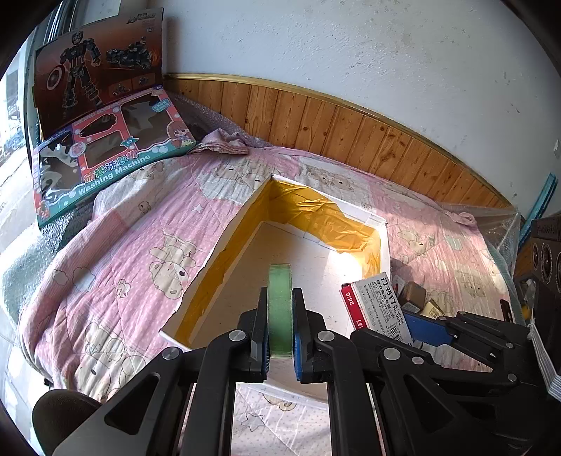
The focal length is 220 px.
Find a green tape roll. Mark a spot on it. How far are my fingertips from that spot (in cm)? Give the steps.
Where the fingertips would meet: at (280, 293), depth ≈ 13.1 cm
Green tape roll: at (279, 288), depth ≈ 9.4 cm
Forward = object depth − fingertip depth = 9.4 − 13.1 = -3.7 cm
Right of the fingertips ≈ 0.0 cm
Down from the fingertips ≈ -1.2 cm
Distance = √(forward² + right² + down²) = √((-3.7)² + 0.0² + (-1.2)²) = 3.9 cm
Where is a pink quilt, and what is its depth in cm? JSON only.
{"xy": [108, 292], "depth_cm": 27.3}
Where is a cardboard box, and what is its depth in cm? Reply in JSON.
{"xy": [332, 242], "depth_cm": 42.0}
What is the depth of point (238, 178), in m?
0.545
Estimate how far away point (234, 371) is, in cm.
6.7
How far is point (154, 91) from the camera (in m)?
0.474
